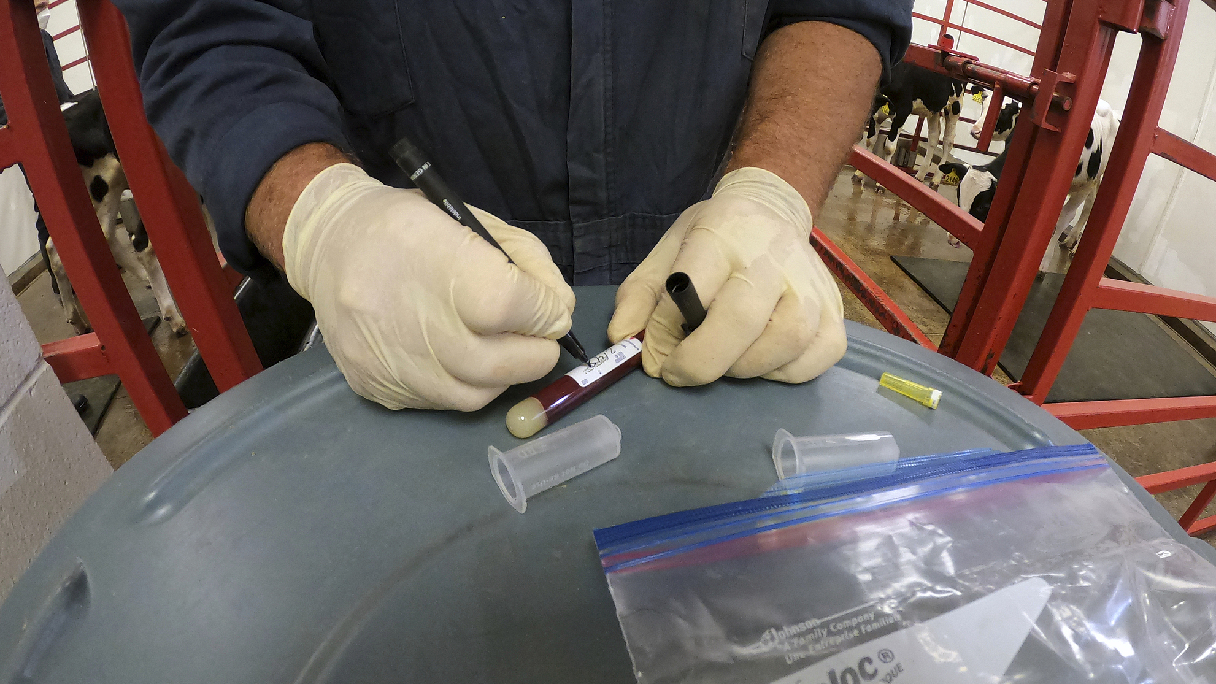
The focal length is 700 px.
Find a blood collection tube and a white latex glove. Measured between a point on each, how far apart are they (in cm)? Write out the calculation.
Blood collection tube: at (600, 370), depth: about 30.4 cm
White latex glove: at (422, 293), depth: about 28.2 cm
Difference in the image plane: about 7.8 cm
Depth difference = 30.4 - 28.2 = 2.2 cm
Total distance = sqrt(difference in the image plane^2 + depth difference^2) = sqrt(7.8^2 + 2.2^2) = 8.1 cm
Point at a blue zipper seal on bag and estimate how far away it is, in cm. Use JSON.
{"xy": [832, 498], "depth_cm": 24.4}
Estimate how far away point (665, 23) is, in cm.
40.5
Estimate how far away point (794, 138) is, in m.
0.410
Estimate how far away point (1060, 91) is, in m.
0.450
